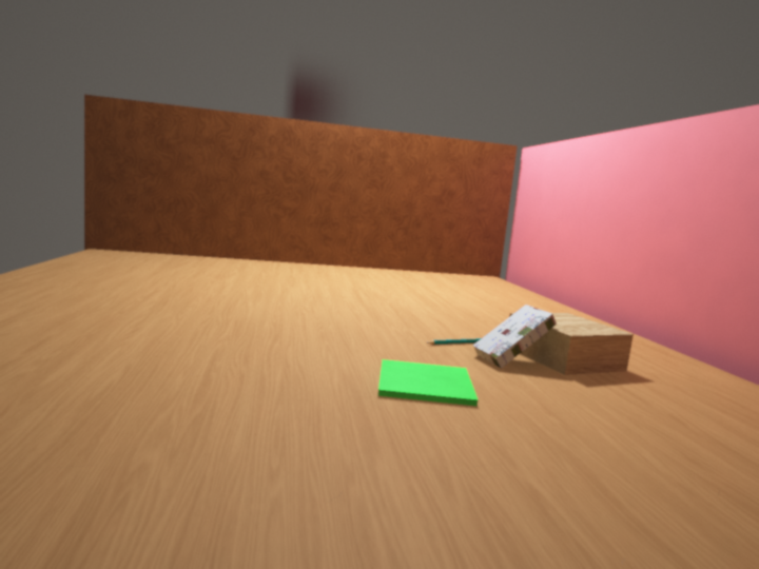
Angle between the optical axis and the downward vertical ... 81 degrees
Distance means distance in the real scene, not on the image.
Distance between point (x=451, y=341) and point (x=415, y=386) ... 22 centimetres
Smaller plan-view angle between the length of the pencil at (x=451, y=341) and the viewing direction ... 65 degrees
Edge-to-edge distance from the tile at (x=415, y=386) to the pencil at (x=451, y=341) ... 11 centimetres
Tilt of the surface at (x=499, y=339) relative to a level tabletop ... 35 degrees
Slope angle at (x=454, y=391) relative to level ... 0 degrees
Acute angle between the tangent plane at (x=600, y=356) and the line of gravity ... 0 degrees
